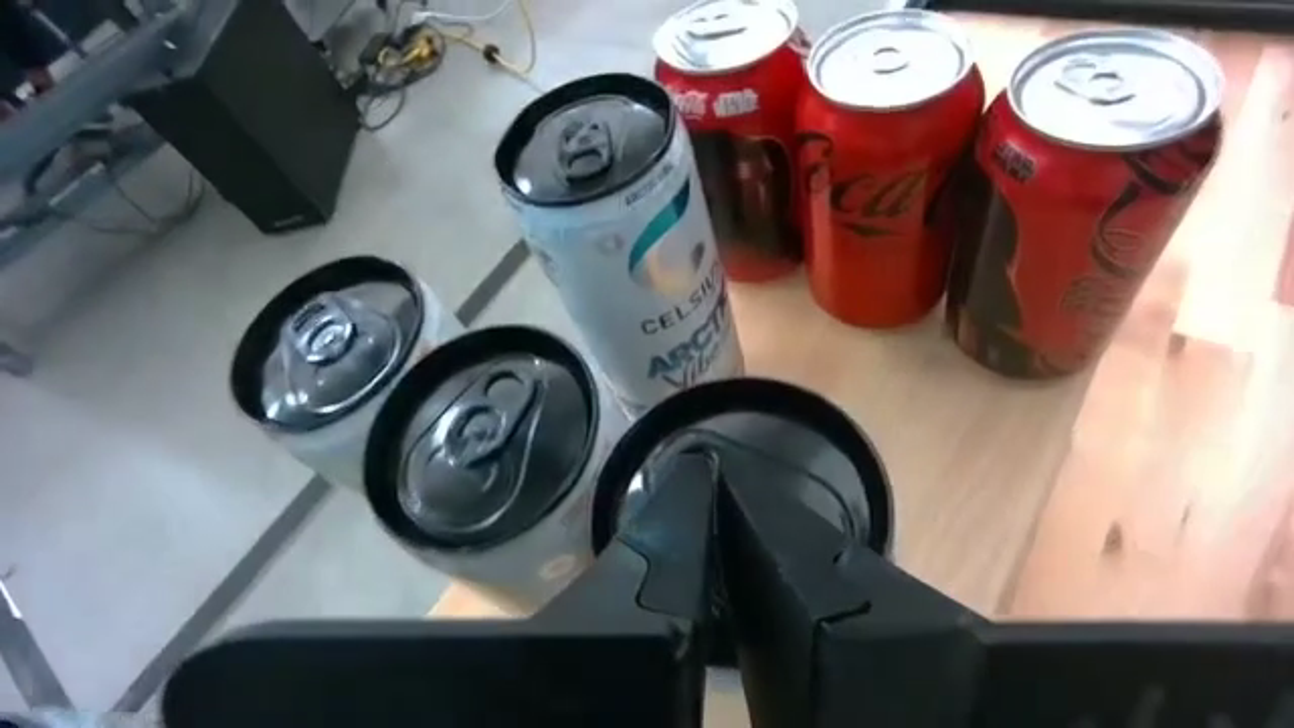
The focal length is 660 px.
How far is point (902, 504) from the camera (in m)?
0.260
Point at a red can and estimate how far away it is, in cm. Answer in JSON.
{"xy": [730, 41], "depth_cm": 24.2}
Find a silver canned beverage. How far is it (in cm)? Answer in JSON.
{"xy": [595, 164], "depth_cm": 17.5}
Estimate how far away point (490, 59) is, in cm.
242.1
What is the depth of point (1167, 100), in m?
0.181
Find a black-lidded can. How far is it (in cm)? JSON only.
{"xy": [496, 425], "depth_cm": 13.8}
